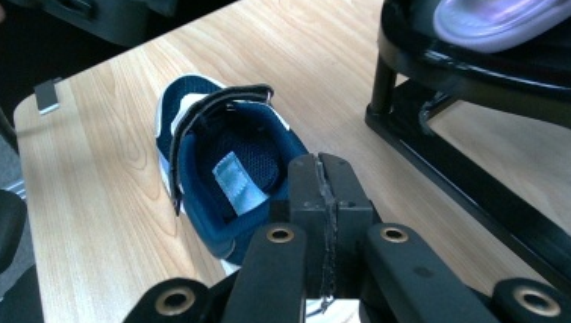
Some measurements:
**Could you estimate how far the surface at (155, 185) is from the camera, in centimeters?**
About 27.4 centimeters

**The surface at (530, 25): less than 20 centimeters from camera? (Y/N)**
Y

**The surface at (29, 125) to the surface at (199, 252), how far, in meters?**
About 0.248 meters

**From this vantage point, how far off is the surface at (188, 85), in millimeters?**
About 269 millimeters

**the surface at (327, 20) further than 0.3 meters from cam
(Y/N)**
Y

